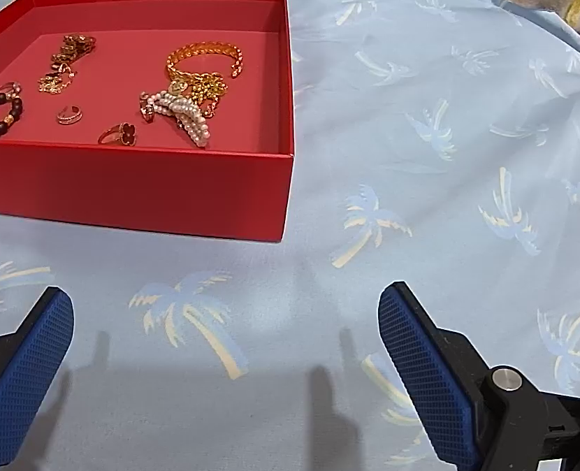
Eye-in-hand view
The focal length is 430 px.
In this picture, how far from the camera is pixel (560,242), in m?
0.213 m

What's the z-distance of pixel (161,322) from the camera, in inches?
6.3 in

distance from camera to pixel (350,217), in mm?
211 mm

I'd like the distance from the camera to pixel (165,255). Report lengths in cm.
18.4 cm

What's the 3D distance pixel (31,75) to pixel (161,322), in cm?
25.2 cm

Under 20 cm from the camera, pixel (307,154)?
No

